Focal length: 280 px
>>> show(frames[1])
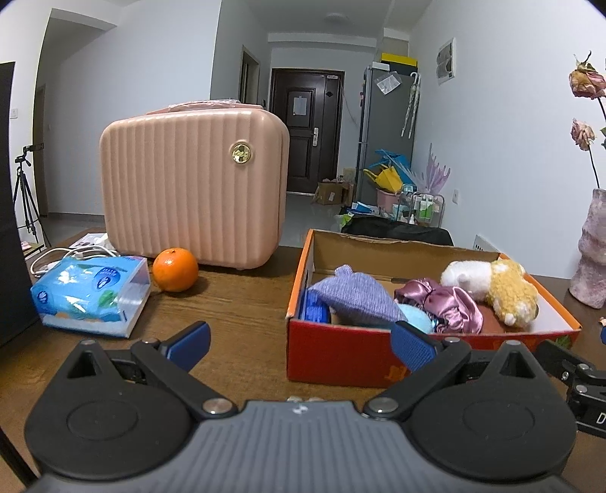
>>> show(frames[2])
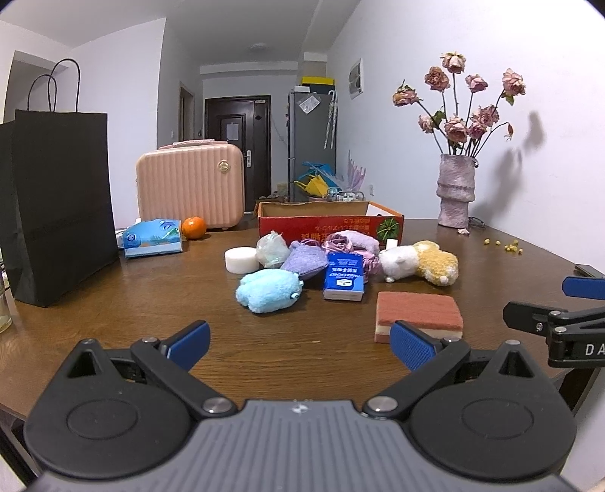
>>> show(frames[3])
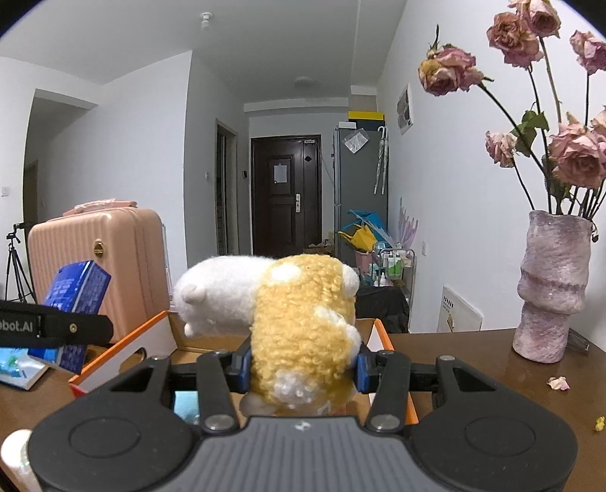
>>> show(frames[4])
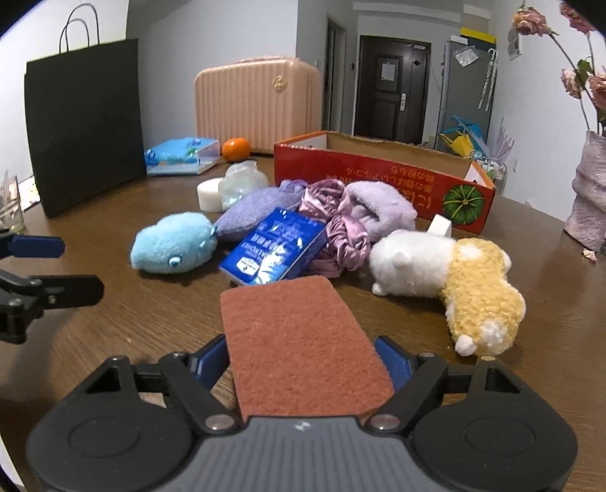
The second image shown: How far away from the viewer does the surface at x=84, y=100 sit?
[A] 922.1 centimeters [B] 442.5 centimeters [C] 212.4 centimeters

C

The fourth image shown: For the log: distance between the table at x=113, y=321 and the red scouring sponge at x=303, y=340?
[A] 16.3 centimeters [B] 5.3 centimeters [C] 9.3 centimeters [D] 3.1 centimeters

A

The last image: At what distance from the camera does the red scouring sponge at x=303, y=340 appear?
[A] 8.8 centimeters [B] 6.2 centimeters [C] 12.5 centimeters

C

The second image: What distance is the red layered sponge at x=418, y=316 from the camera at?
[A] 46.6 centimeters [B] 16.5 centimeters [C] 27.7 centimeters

C

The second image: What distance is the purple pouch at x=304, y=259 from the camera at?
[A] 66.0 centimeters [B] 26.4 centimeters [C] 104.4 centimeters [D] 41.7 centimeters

D

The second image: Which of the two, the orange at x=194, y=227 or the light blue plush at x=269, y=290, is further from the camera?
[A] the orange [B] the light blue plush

A

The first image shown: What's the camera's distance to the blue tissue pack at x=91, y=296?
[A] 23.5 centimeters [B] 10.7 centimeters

A

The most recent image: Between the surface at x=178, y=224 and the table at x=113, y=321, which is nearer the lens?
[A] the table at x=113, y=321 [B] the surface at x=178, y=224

A

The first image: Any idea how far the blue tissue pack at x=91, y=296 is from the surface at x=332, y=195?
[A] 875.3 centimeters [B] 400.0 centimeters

B

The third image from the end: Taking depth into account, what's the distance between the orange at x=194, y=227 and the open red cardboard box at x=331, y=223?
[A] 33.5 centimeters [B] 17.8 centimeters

A

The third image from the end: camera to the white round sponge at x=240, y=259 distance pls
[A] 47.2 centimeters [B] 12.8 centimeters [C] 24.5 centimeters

A

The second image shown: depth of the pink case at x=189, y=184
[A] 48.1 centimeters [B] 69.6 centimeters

B

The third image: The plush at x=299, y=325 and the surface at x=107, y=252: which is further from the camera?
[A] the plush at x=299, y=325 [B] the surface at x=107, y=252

B

